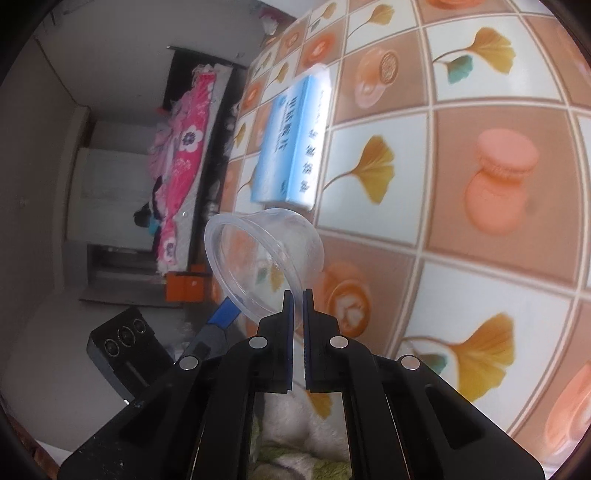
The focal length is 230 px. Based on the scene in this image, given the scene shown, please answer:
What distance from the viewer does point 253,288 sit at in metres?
0.179

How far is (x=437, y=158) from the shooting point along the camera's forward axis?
4.42 inches

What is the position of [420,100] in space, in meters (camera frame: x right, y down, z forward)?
(0.083, -0.099, 0.119)

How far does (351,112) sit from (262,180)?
0.109 metres

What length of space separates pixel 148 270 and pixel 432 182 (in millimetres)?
4504

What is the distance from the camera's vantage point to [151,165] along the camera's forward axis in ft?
7.435

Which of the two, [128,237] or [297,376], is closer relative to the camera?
[297,376]

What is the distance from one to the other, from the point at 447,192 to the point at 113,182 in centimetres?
420.3

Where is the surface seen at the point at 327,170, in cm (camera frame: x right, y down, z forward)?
(2.3, -6.3, 19.2)

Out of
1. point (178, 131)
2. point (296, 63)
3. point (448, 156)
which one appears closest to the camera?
point (448, 156)

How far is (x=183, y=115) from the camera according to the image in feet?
5.878

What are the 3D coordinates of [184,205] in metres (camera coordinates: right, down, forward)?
(-0.953, -0.300, 1.673)

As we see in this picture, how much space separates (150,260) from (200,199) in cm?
268.1

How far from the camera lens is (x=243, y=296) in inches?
7.14

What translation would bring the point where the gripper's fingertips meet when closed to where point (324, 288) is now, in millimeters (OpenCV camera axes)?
(18, 1, 50)

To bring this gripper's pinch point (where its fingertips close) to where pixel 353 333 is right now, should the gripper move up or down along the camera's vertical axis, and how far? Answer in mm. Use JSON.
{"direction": "down", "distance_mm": 29}

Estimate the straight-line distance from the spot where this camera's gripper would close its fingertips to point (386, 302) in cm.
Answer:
5.3

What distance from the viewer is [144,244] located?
3.321 metres

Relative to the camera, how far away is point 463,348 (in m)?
0.088

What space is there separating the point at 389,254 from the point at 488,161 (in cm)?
8.6

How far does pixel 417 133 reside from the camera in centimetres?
12.3

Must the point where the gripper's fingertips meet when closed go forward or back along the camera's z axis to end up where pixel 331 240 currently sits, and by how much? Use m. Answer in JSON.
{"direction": "forward", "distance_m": 0.051}

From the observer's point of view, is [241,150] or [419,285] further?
[241,150]

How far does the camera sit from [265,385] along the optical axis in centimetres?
6.5

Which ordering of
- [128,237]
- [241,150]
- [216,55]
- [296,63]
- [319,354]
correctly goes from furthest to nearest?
1. [128,237]
2. [216,55]
3. [241,150]
4. [296,63]
5. [319,354]

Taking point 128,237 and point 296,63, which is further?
point 128,237
